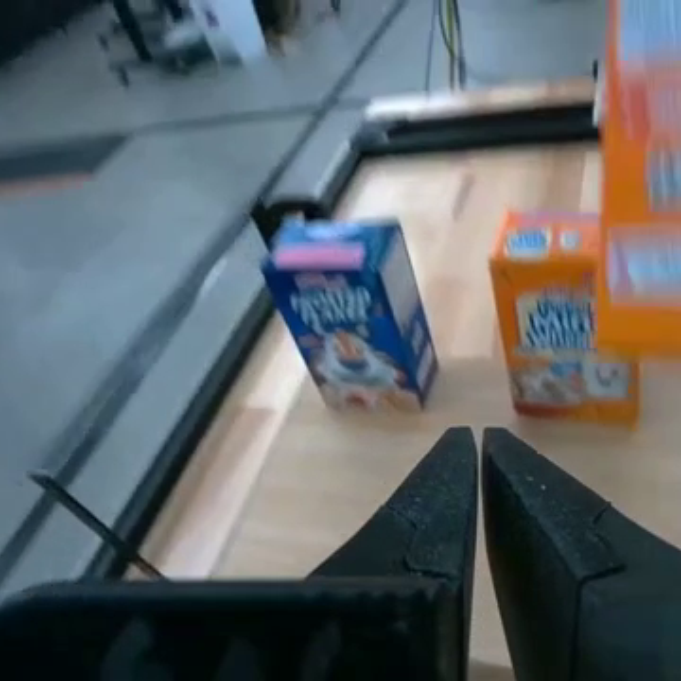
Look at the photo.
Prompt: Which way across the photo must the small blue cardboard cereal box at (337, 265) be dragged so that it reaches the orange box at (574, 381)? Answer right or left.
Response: right

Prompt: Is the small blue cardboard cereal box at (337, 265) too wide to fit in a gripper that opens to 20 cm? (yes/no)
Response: No

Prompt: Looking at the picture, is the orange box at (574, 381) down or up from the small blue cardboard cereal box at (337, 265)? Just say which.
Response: down

